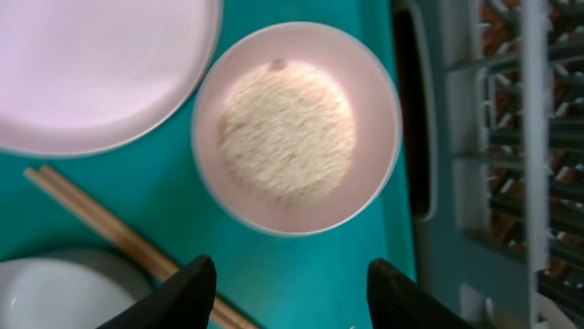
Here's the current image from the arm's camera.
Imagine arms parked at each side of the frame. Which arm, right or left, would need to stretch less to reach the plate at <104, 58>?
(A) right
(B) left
(B) left
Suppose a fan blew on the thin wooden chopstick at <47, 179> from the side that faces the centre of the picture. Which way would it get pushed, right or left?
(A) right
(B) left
(B) left
